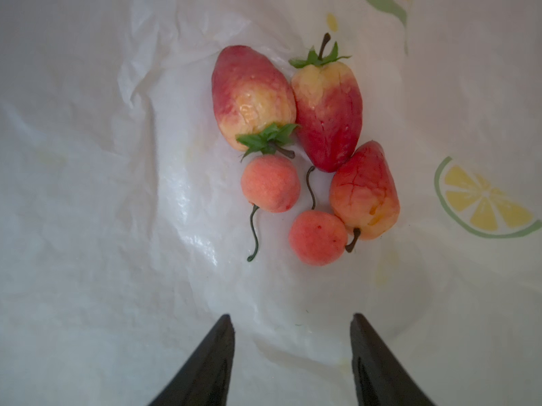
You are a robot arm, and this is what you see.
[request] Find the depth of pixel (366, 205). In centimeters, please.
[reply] 14.1
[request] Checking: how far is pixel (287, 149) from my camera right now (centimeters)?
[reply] 16.1
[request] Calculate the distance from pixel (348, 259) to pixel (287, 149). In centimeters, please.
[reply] 10.1
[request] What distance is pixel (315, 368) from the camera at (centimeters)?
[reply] 17.3
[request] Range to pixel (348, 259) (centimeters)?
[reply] 18.9
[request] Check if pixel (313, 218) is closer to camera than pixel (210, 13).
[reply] Yes
